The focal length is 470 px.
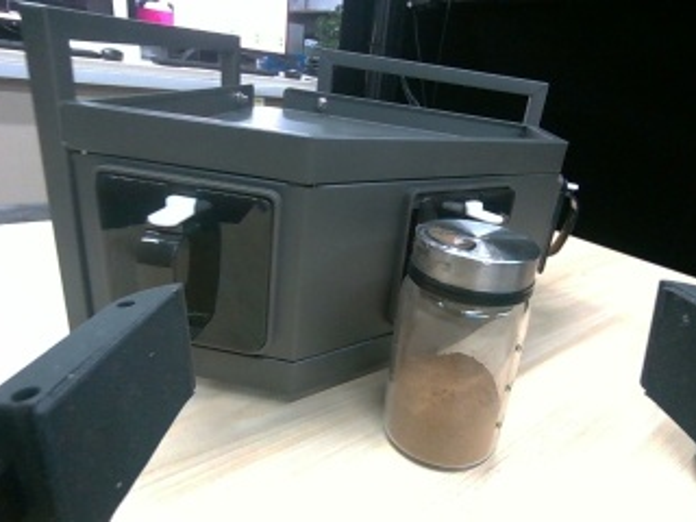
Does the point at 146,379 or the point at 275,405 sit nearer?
the point at 146,379

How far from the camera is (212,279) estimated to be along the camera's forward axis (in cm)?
21.8

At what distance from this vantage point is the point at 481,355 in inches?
7.61

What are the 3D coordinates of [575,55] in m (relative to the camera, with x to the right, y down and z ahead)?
(0.474, -0.429, 0.951)

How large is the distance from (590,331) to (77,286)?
34.6 centimetres

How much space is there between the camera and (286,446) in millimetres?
214

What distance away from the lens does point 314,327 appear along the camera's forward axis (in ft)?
0.76

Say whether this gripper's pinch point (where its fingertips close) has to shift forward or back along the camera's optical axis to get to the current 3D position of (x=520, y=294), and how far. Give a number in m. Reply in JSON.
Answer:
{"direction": "forward", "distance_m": 0.076}

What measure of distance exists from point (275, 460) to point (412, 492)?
0.198ft

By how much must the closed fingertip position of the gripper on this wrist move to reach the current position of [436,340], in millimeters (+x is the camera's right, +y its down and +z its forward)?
(20, 26, 83)

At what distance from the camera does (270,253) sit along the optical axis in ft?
0.68

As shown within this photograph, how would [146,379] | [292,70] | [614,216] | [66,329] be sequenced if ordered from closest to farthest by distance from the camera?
[146,379]
[66,329]
[614,216]
[292,70]

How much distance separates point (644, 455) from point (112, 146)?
292 millimetres

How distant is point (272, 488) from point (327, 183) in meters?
0.13

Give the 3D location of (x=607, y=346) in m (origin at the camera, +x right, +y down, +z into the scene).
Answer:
(0.193, 0.064, 0.337)

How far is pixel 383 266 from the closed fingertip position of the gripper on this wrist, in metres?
0.13

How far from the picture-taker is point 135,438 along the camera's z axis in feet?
0.25

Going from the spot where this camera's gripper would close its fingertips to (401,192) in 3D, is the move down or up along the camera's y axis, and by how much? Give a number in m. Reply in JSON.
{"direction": "up", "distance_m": 0.041}

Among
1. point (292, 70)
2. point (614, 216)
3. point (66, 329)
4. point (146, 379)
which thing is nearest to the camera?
point (146, 379)

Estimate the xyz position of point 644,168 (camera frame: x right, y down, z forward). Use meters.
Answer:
(0.576, -0.179, 0.875)

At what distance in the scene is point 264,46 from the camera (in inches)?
101.77

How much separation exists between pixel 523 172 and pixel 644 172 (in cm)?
76.6

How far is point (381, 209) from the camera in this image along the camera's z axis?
22.6 centimetres

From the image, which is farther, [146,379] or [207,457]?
[207,457]

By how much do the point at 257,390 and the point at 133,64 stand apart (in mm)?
2132

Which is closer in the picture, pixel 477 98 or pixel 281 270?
pixel 281 270

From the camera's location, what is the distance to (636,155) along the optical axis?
0.88 meters
